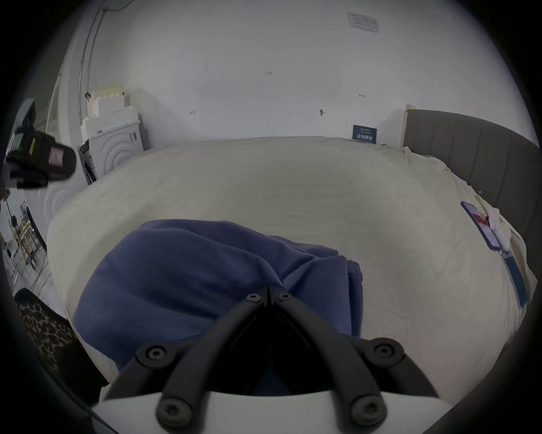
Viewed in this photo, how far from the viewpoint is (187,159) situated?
519 millimetres

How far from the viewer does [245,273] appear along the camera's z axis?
0.121m

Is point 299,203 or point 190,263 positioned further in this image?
point 299,203

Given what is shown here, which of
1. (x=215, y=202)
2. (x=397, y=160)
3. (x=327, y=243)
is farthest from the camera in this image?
(x=397, y=160)

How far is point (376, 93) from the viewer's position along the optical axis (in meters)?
0.694

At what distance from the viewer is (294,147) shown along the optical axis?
569 millimetres

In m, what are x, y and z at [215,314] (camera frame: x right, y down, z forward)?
(-0.044, 0.076, 0.107)

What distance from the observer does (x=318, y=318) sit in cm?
6.4

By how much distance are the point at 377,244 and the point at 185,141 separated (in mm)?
1503

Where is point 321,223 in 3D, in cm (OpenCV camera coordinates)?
(6.5, 0.8, 20.4)

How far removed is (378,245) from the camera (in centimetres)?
16.6

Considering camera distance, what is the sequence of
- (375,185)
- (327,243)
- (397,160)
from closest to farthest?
(327,243)
(375,185)
(397,160)

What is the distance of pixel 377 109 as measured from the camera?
2.486ft

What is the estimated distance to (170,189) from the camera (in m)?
0.313

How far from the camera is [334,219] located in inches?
8.22

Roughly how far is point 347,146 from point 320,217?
60.8 centimetres

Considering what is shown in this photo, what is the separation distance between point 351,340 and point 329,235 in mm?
141

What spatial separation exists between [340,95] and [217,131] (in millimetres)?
926

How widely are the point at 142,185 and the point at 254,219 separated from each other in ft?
1.268

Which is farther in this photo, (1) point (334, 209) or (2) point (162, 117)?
(2) point (162, 117)

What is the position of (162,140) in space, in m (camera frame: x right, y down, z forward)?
(-1.039, -0.732, 1.192)

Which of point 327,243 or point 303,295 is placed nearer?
point 303,295

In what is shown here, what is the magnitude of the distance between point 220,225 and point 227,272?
0.047m
